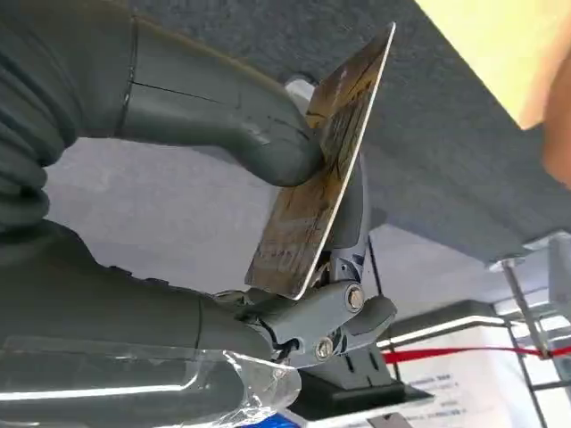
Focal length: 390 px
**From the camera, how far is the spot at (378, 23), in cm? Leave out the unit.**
117.1

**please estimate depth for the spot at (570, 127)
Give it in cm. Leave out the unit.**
38.7

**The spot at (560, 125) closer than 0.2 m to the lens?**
No

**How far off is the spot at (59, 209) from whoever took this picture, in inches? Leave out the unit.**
74.9

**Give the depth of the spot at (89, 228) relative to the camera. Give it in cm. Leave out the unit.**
208.6

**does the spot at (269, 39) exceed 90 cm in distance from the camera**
Yes

